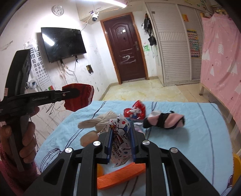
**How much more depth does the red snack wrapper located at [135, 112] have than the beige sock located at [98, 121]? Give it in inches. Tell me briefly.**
1.3 in farther.

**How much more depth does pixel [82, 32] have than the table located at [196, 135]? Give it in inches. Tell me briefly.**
50.8 in farther.

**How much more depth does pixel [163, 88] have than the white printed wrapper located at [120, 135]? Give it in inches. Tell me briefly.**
70.7 in farther.

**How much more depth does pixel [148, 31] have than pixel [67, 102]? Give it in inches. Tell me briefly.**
55.9 in farther.

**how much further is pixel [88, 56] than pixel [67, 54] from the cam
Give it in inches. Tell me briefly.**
26.3 in farther.

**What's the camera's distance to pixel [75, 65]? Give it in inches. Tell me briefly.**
Estimated at 52.6 in.

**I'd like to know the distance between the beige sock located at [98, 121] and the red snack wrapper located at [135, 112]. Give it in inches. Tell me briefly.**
About 4.0 in.

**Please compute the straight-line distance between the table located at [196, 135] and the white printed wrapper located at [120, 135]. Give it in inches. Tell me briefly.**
Looks like 7.4 in.

